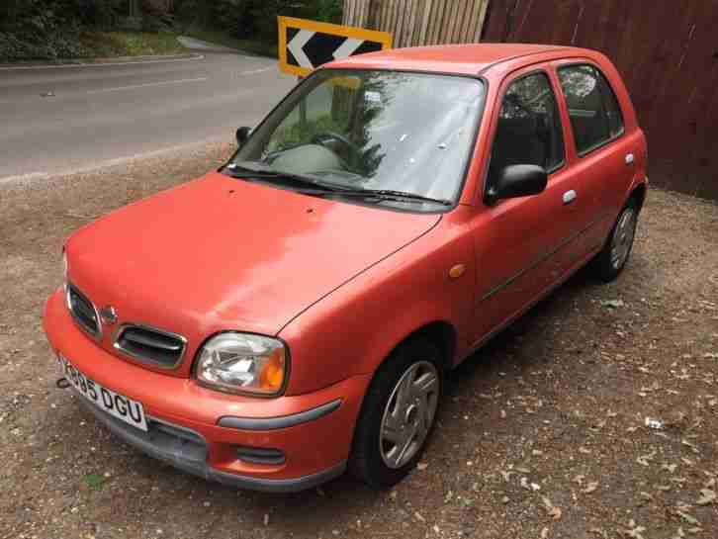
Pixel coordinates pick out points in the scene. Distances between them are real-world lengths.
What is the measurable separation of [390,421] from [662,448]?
156cm

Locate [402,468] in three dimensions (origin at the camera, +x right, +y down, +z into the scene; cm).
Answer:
(20, 90, 283)

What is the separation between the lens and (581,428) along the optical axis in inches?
132

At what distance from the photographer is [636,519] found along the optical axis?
2.75 m

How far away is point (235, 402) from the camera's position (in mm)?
2248

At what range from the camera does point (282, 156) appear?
11.3 ft

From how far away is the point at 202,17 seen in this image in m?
37.7

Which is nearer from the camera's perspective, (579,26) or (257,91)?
(579,26)

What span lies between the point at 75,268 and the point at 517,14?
22.6ft

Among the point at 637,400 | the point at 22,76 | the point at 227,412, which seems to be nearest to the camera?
the point at 227,412

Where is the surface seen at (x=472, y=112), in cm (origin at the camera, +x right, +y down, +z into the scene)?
(57, -79, 315)

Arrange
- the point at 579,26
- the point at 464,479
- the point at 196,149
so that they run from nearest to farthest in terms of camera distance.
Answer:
the point at 464,479 < the point at 579,26 < the point at 196,149

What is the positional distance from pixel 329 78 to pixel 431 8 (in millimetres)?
5079

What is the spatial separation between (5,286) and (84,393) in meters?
2.42

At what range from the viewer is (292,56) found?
6164 millimetres

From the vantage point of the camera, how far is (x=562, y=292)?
4.98 meters

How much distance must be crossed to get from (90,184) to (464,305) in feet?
18.2

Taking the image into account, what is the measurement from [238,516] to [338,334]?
99cm

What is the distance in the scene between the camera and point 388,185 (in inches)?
119

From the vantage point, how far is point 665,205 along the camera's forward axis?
23.9 ft

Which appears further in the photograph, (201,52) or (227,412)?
(201,52)

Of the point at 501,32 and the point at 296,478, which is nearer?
the point at 296,478

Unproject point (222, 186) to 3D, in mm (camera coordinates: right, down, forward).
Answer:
(-726, -440, 3311)
